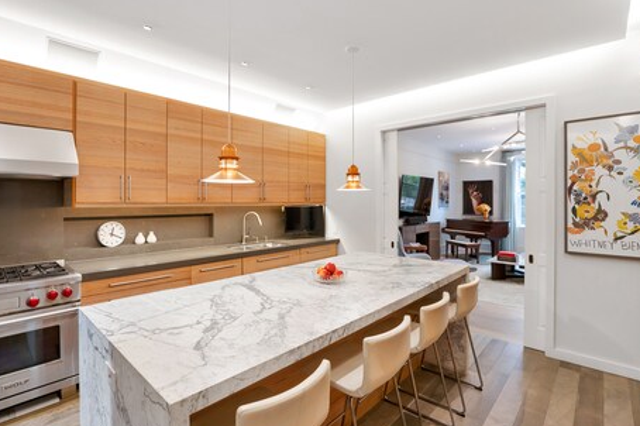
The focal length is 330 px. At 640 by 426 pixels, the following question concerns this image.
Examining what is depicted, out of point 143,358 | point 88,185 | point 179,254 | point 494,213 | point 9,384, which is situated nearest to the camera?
point 143,358

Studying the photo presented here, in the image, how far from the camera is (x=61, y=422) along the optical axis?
6.77 ft

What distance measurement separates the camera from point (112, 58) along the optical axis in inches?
111

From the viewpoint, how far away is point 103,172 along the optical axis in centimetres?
263

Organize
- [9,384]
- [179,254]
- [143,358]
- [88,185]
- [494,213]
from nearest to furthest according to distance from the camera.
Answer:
[143,358] < [9,384] < [88,185] < [179,254] < [494,213]

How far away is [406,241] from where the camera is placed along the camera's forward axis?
6772 millimetres

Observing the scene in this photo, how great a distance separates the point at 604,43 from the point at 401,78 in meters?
1.64

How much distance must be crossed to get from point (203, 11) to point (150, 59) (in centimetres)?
116

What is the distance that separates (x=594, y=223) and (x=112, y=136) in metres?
4.14

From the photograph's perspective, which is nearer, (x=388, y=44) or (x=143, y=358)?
(x=143, y=358)

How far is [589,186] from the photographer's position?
2918 millimetres

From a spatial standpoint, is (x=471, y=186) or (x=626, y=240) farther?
(x=471, y=186)

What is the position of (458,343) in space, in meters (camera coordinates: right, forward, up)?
(1.13, 2.83, -1.07)

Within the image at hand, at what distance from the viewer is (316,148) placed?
4.66 meters

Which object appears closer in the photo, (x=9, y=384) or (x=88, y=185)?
(x=9, y=384)

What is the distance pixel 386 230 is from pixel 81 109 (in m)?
3.50

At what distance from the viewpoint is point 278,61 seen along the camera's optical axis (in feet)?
10.1

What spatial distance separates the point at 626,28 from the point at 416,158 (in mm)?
4794

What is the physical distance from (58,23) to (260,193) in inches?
92.8

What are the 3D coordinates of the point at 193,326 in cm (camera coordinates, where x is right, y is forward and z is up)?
(-55, 139, -48)

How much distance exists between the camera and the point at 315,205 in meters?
4.76

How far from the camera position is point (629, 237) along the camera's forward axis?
2782mm

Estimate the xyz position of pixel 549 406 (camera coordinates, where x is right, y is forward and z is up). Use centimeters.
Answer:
(156, 241, -133)
